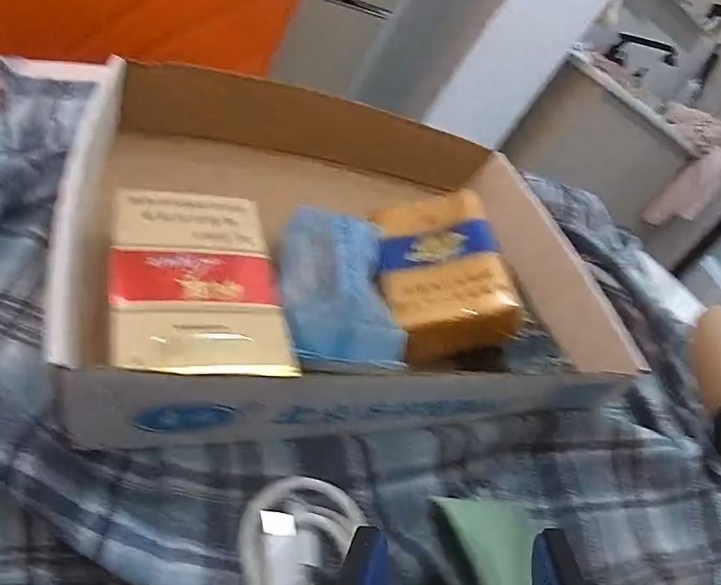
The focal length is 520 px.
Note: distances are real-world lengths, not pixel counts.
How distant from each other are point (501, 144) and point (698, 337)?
141.7 centimetres

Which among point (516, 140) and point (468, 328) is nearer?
point (468, 328)

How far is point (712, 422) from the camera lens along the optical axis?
0.406 ft

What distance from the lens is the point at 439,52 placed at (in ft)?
3.968

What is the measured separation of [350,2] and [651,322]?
85.5cm

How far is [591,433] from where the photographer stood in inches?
8.64

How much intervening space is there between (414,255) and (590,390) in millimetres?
96

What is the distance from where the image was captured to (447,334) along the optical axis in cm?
20.0

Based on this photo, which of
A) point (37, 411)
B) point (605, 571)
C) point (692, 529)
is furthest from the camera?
point (692, 529)

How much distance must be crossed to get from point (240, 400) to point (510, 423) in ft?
0.372

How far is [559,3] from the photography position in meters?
1.028

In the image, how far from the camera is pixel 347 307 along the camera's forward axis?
0.176 meters

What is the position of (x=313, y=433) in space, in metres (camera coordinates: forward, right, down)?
(0.161, -0.016, 0.044)

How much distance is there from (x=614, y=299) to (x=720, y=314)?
0.175 m

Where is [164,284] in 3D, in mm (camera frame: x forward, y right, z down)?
(156, -62, -5)

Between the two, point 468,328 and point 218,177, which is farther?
point 218,177

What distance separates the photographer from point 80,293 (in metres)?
0.160

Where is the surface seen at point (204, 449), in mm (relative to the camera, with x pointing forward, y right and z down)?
(146, -48, 44)

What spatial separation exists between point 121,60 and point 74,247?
0.124 m

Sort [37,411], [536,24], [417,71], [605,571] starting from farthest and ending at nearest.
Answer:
[417,71] → [536,24] → [605,571] → [37,411]

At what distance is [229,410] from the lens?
13.7 cm

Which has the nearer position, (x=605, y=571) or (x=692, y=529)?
(x=605, y=571)

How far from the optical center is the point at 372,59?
1.515 metres
